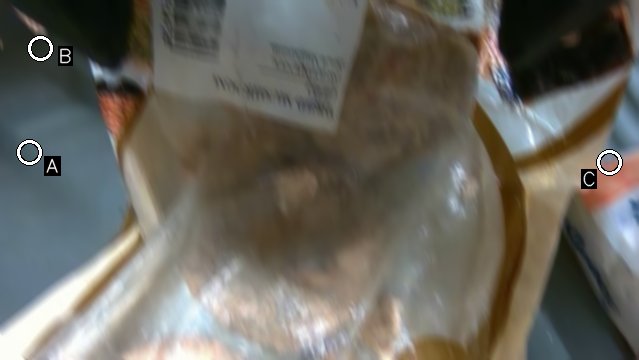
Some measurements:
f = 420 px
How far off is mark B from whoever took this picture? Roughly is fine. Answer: roughly 0.15m
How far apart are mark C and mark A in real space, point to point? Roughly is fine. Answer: roughly 0.17m
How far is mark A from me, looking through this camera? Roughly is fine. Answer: roughly 0.14m
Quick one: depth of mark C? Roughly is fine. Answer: roughly 0.10m
